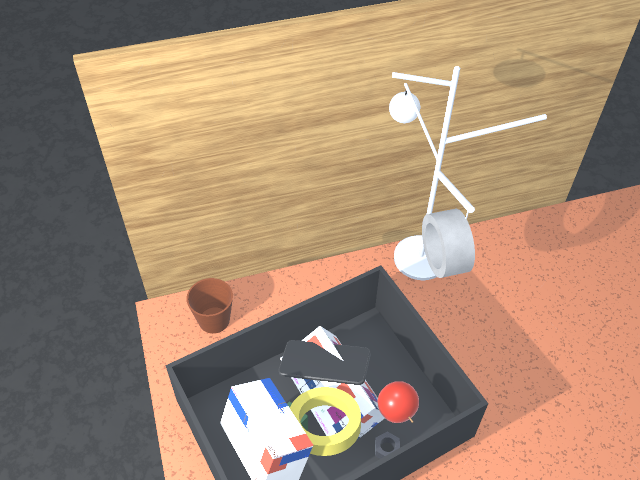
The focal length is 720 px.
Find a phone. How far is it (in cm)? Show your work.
Location: (325, 363)
Edges: (282, 357), (367, 366)
Apparent size = √((367 − 282)² + (366 − 357)²) = 85 px
Actual size ≈ 13.9 cm
Distance from the camera = focal length × actual size / apparent size = 720 × 13.9 / 85 = 117.7 cm
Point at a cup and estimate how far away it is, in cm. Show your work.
Location: (209, 303)
Edges: (200, 280), (226, 327)
Apparent size = √((226 − 200)² + (327 − 280)²) = 54 px
Actual size ≈ 9.6 cm
Distance from the camera = focal length × actual size / apparent size = 720 × 9.6 / 54 = 128.0 cm
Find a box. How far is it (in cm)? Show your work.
Location: (265, 432)
Edges: (235, 449), (294, 416)
Apparent size = √((294 − 235)² + (449 − 416)²) = 68 px
Actual size ≈ 10.4 cm
Distance from the camera = focal length × actual size / apparent size = 720 × 10.4 / 68 = 110.1 cm
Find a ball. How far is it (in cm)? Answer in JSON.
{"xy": [403, 108], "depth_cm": 129.6}
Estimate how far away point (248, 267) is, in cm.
194.5
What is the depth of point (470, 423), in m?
1.119
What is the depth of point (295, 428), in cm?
103.0
